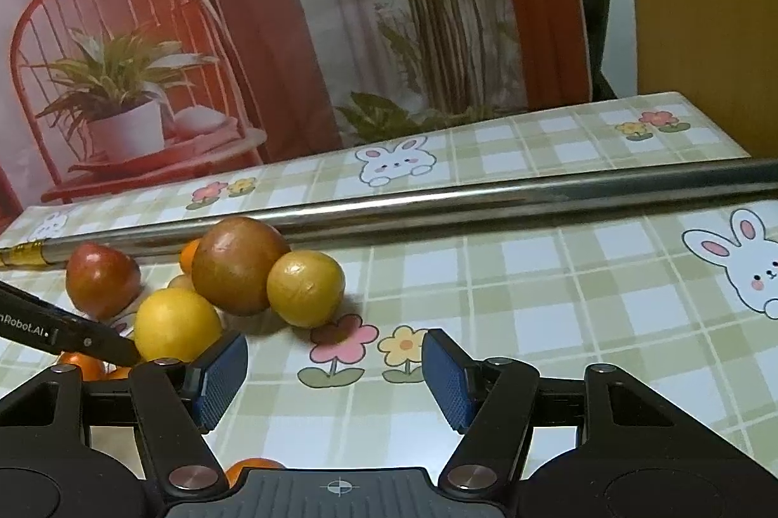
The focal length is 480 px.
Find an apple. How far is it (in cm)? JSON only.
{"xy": [103, 278], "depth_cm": 33.8}
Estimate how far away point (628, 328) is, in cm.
21.8
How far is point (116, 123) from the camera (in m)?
0.717
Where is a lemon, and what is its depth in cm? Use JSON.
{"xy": [304, 281], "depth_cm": 27.5}
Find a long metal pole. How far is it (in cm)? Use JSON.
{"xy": [431, 209], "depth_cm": 32.5}
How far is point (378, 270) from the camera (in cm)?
32.2
